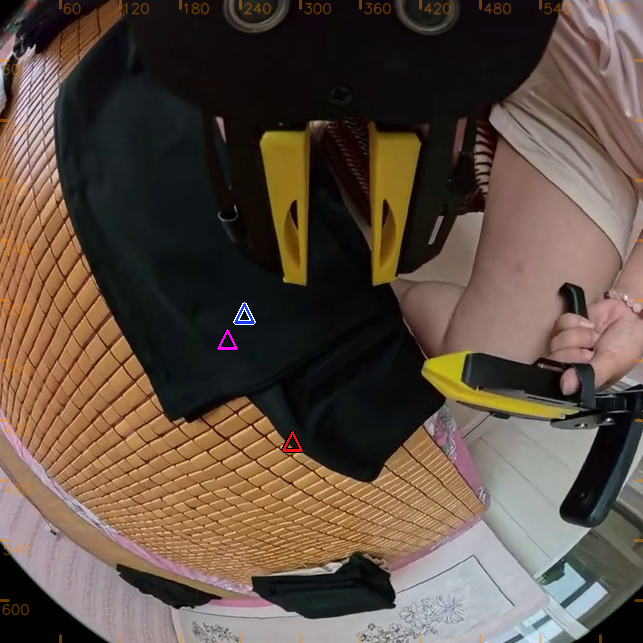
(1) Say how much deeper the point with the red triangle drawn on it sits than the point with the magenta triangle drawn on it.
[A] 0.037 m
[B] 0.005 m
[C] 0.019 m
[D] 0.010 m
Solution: A
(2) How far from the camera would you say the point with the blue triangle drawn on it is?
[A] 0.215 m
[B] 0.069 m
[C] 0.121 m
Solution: A
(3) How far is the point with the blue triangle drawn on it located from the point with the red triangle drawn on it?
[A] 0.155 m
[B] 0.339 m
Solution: A
